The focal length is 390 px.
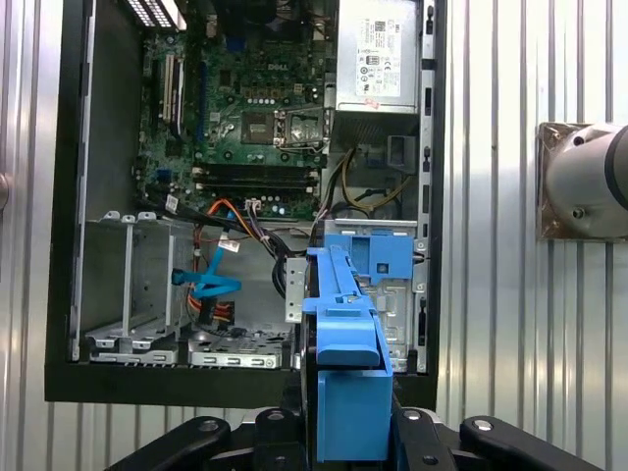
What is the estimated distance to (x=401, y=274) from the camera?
1.166ft

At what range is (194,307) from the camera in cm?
42.5

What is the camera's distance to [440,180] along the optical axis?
35.7cm

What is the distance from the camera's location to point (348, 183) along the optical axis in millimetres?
516

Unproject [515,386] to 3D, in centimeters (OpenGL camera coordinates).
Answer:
(27.8, -20.0, -52.7)

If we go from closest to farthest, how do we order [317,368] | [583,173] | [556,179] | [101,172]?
[317,368] → [101,172] → [583,173] → [556,179]

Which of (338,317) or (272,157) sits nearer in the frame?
(338,317)

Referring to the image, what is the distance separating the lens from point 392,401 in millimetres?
119

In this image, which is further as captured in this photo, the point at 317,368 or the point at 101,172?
the point at 101,172

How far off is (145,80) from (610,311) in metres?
0.703

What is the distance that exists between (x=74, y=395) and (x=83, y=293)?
92mm

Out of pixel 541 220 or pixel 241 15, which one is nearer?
pixel 241 15

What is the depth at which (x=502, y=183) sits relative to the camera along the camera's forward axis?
20.98 inches

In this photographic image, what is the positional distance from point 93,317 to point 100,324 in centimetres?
2.0

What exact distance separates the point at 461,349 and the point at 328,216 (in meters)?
0.258

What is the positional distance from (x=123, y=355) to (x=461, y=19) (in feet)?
1.951

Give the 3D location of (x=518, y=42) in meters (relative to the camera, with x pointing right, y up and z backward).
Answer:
(0.289, 0.276, -0.538)

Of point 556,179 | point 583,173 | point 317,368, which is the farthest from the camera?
point 556,179

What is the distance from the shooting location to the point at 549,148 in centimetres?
52.1

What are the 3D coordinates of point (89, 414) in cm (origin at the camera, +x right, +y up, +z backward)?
(-30.2, -23.7, -52.3)

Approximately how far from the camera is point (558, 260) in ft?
1.739

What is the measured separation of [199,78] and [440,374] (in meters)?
0.502

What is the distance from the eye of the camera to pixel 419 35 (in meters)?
0.370
